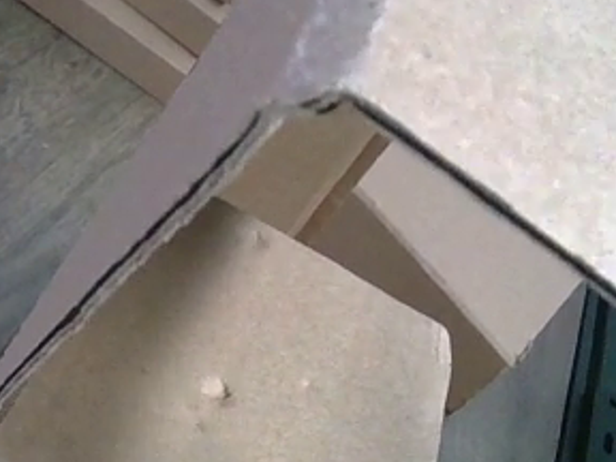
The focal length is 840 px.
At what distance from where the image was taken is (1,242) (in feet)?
1.338

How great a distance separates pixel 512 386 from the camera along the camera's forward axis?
0.545 metres

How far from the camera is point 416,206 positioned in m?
0.488

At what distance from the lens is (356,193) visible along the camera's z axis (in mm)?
470

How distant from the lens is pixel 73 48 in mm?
515

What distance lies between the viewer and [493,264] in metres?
0.498

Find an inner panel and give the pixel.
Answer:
(232, 418)

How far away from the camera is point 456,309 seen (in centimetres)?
46.4

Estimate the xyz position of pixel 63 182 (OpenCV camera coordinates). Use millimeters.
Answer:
(-135, -26, 450)

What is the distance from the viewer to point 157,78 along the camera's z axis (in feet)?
1.690
